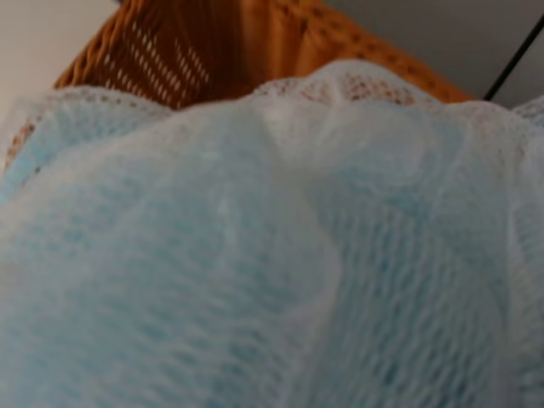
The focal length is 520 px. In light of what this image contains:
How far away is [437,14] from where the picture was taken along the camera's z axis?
36.7 cm

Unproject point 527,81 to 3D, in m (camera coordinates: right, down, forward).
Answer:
(0.176, -0.086, 0.362)

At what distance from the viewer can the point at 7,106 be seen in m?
0.38

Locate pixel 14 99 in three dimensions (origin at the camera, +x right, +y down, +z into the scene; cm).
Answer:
(-18.7, -7.6, 37.8)

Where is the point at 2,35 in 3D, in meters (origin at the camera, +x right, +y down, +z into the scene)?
(-0.200, -0.125, 0.386)

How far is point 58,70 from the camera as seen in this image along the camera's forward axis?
1.249ft

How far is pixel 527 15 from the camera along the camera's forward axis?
0.36 meters

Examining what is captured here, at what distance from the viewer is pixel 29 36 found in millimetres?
385

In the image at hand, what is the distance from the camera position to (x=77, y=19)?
384 mm

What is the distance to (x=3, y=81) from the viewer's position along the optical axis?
0.38 metres

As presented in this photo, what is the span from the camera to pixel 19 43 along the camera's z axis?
1.262 ft

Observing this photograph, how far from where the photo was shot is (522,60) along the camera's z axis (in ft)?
1.19
